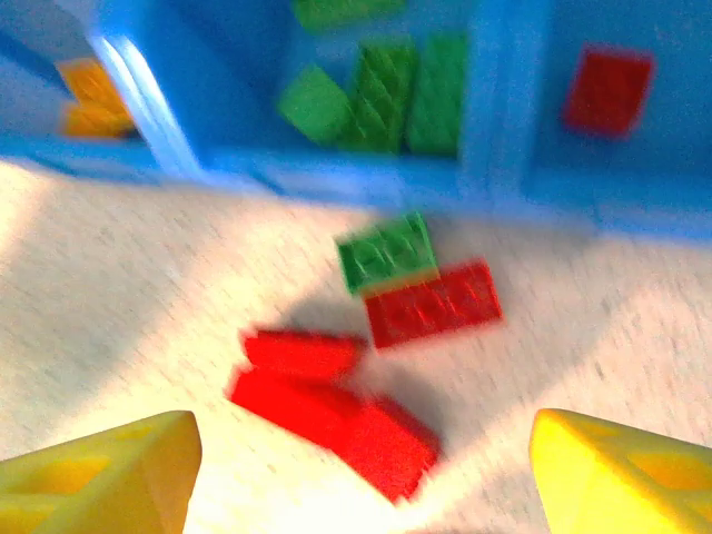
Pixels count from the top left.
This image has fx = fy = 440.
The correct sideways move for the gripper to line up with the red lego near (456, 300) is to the right.
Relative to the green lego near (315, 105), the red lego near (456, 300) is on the right in the image.
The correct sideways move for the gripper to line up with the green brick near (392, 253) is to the right.
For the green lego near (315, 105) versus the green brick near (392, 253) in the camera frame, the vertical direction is up.
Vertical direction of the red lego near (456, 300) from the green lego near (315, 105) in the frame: down
